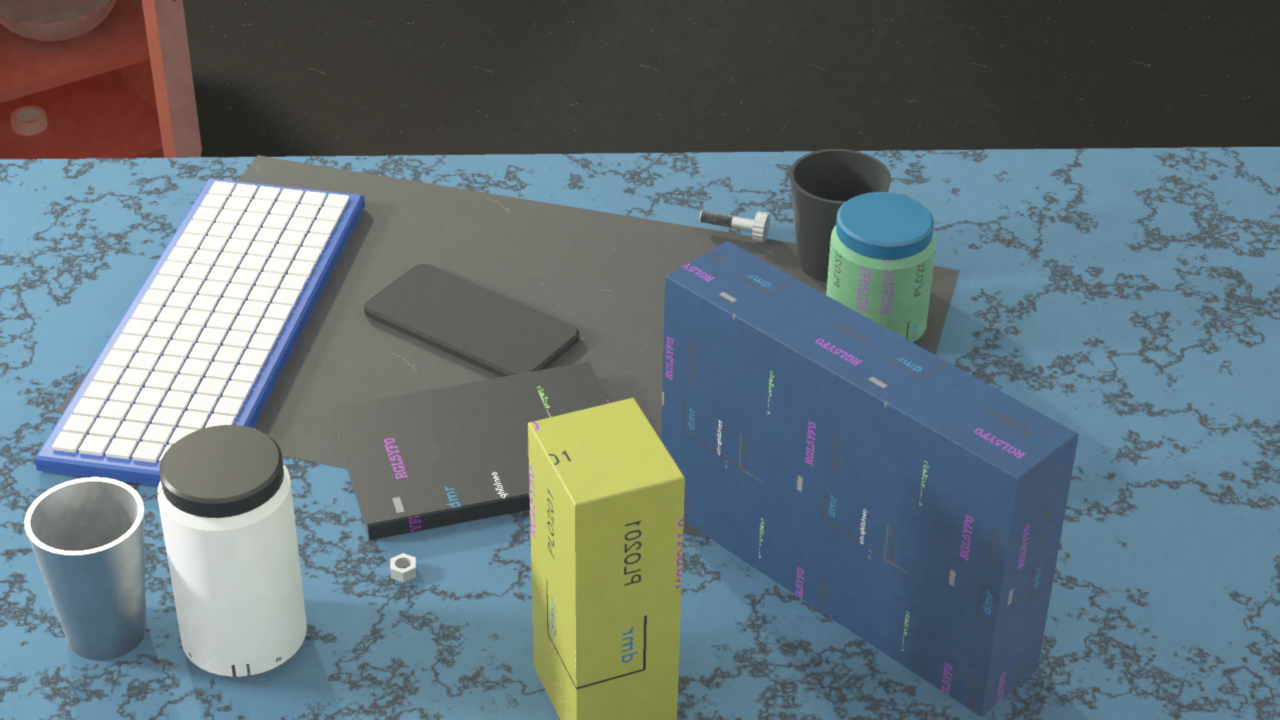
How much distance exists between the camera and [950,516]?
124.2 centimetres

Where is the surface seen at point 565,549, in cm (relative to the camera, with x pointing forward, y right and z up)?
(119.7, -4.1, -10.5)

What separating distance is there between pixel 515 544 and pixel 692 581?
121 millimetres

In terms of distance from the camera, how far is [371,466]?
4.792 ft

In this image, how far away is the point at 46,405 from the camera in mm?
1531

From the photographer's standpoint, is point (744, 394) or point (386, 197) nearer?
point (744, 394)

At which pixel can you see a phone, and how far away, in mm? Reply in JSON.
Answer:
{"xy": [471, 322], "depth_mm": 1602}

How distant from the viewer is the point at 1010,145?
3.073 m

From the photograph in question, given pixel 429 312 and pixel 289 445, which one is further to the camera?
pixel 429 312

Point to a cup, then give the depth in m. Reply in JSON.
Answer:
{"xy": [97, 577], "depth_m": 1.282}

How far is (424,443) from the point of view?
1481 millimetres

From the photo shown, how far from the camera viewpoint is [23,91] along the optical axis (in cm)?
283.9

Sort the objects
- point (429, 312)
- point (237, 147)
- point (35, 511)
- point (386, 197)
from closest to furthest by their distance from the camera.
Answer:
1. point (35, 511)
2. point (429, 312)
3. point (386, 197)
4. point (237, 147)

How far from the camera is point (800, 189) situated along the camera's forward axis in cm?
161.9

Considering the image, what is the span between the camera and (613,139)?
10.081ft

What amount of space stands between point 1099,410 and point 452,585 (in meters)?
0.486

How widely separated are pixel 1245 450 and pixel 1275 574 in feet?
0.416

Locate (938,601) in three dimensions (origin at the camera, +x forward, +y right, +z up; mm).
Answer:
(1284, 177, -143)

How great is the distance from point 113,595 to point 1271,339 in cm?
86.2
